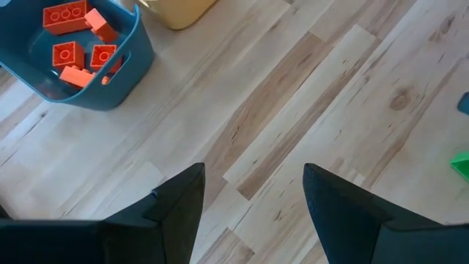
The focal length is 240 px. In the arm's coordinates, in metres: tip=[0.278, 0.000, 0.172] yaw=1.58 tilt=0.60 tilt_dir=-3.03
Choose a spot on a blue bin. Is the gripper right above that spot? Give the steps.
Blue bin: pixel (26, 41)
Where the gripper would land: (255, 187)
Offset right in the image ≈ -0.333 m
Offset up in the image ≈ 0.211 m
Image right, in the arm's axes = (cos(yaw), sin(yaw)) = (cos(1.58), sin(1.58)) = (-0.009, 1.000)
Image up, in the arm's axes = (-sin(yaw), cos(yaw)) = (-1.000, -0.009)
Move = offset right · image right + offset up · image up = -0.333 · (-0.009, 1.000) + 0.211 · (-1.000, -0.009) = (-0.208, -0.335) m
Goal = tip + move = (0.278, 0.000) + (-0.208, -0.335) = (0.070, -0.335) m
Distance to move = √((-0.208)² + (-0.335)²) = 0.394 m
Lined up (within 0.02 m)? 0.394 ≥ 0.02, so no
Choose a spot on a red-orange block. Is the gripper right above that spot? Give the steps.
Red-orange block: pixel (64, 20)
Where the gripper would land: (255, 187)
Offset right in the image ≈ -0.275 m
Offset up in the image ≈ 0.239 m
Image right, in the arm's axes = (cos(yaw), sin(yaw)) = (cos(1.58), sin(1.58)) = (-0.009, 1.000)
Image up, in the arm's axes = (-sin(yaw), cos(yaw)) = (-1.000, -0.009)
Move = offset right · image right + offset up · image up = -0.275 · (-0.009, 1.000) + 0.239 · (-1.000, -0.009) = (-0.237, -0.277) m
Goal = tip + move = (0.278, 0.000) + (-0.237, -0.277) = (0.041, -0.277) m
Distance to move = √((-0.237)² + (-0.277)²) = 0.365 m
Lined up (within 0.02 m)? 0.365 ≥ 0.02, so no
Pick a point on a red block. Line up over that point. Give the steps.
Red block: pixel (103, 50)
Where the gripper would land: (255, 187)
Offset right in the image ≈ -0.209 m
Offset up in the image ≈ 0.188 m
Image right, in the arm's axes = (cos(yaw), sin(yaw)) = (cos(1.58), sin(1.58)) = (-0.009, 1.000)
Image up, in the arm's axes = (-sin(yaw), cos(yaw)) = (-1.000, -0.009)
Move = offset right · image right + offset up · image up = -0.209 · (-0.009, 1.000) + 0.188 · (-1.000, -0.009) = (-0.186, -0.211) m
Goal = tip + move = (0.278, 0.000) + (-0.186, -0.211) = (0.092, -0.211) m
Distance to move = √((-0.186)² + (-0.211)²) = 0.281 m
Lined up to begin with (within 0.02 m)? 0.281 ≥ 0.02, so no
